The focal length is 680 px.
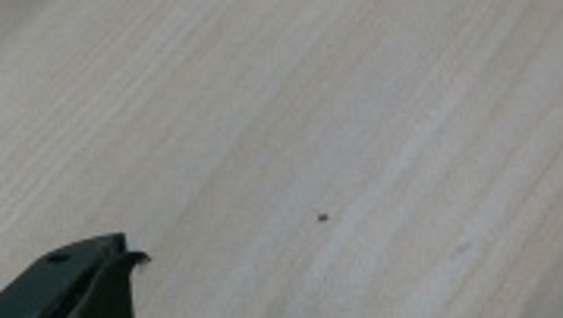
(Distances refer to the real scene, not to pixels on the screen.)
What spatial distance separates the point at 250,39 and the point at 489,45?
5.3cm

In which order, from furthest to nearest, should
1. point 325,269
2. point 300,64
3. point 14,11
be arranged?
point 14,11
point 300,64
point 325,269

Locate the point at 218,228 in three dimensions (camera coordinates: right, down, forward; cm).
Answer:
(-1.2, 1.4, 13.4)

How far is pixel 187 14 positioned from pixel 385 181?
6.6 cm

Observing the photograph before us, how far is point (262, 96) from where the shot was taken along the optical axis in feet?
0.49

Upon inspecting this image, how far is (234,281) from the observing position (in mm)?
128

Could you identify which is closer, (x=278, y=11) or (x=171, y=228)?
(x=171, y=228)

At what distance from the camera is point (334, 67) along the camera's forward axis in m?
0.15

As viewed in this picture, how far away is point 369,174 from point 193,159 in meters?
0.04

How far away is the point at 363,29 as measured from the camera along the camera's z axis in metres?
0.15

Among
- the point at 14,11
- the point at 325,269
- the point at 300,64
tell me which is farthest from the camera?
the point at 14,11

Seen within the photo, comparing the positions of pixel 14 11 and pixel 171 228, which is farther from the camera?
pixel 14 11

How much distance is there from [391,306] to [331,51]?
60mm

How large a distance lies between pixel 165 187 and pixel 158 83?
0.03 m

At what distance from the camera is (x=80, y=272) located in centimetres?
8.4

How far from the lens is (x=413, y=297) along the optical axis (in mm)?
119

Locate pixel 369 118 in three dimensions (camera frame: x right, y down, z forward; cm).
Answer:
(1.8, -0.8, 14.0)

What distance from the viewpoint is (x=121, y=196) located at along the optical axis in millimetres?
143

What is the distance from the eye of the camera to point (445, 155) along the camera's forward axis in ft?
0.43

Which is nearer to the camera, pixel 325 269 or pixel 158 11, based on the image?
pixel 325 269

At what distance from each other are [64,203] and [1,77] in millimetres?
41

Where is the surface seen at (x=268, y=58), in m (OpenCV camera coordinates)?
(-0.002, -0.022, 0.153)

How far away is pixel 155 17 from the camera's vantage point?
16.7 cm
